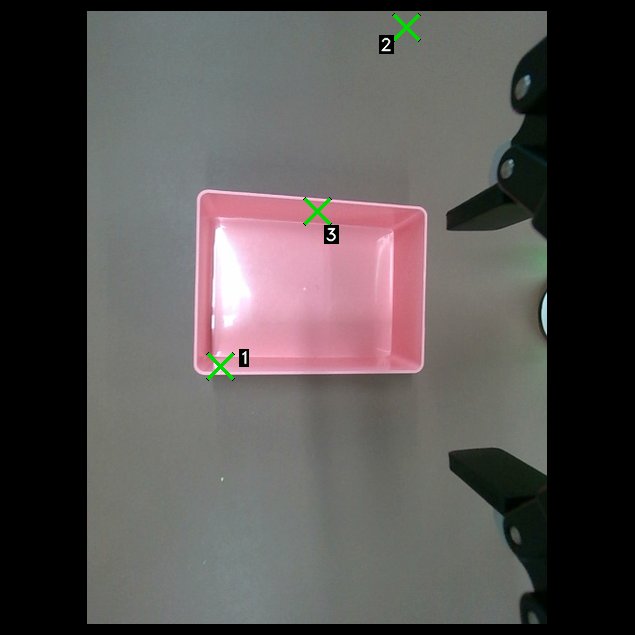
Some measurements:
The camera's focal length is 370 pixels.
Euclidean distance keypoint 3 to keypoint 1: 10.4 in.
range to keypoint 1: 20.3 in.
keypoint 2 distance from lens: 24.8 in.
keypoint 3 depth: 21.6 in.
